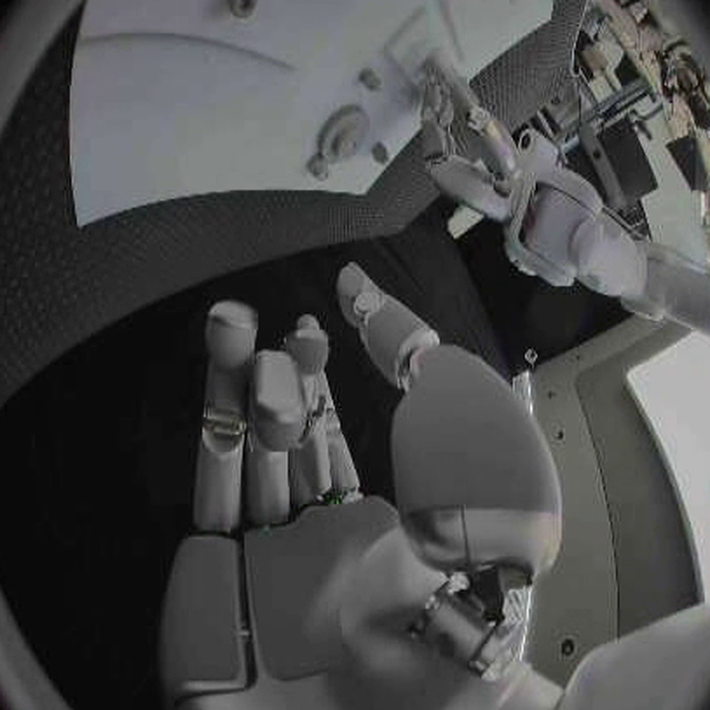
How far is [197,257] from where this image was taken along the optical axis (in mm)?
232

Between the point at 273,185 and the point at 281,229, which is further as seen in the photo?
the point at 281,229

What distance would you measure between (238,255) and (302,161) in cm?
14.1

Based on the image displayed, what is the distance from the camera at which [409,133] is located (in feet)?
0.93

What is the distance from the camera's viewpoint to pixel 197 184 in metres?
0.15

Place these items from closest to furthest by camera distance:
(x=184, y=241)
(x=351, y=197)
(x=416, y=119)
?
1. (x=184, y=241)
2. (x=416, y=119)
3. (x=351, y=197)

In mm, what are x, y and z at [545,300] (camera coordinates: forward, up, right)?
(2674, 646, 2719)

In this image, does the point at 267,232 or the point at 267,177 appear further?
the point at 267,232

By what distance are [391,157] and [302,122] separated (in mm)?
202

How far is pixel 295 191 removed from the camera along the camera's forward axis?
0.865ft

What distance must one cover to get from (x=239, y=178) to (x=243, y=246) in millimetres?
113

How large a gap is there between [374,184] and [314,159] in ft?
0.62

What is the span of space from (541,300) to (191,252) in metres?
3.83

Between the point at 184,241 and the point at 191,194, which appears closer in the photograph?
the point at 191,194

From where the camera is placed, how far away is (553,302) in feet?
8.52

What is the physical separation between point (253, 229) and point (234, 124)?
0.14m

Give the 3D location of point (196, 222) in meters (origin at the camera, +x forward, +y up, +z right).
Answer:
(0.189, 0.106, -0.158)

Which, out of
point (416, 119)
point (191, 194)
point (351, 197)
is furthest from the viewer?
point (351, 197)

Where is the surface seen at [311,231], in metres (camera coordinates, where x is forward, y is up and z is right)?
(0.392, 0.176, -0.077)

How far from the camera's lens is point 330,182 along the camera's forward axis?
11.52 inches

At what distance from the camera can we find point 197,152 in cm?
13.0

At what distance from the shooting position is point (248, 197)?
0.717 feet

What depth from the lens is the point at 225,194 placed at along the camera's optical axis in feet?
0.63
